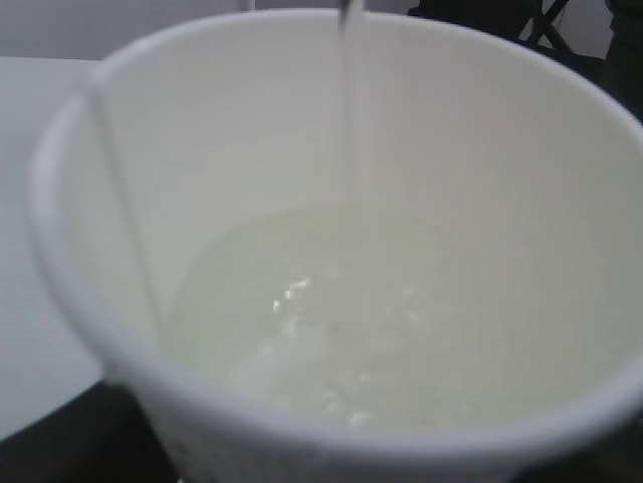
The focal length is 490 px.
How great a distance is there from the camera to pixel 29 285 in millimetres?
280

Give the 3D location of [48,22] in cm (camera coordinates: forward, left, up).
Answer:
(67.7, 37.1, 27.5)

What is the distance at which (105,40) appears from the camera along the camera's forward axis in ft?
2.333

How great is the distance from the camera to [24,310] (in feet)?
0.868

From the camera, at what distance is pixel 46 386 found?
229mm

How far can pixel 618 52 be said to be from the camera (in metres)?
0.343

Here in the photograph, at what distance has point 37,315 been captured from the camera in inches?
10.33

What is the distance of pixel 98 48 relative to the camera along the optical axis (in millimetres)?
711

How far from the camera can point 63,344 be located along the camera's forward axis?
248 millimetres

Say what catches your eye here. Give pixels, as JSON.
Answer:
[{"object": "cup", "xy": [332, 443]}]

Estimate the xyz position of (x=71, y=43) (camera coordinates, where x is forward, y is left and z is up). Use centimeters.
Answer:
(69.8, 35.0, 25.4)

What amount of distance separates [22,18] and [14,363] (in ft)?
1.960
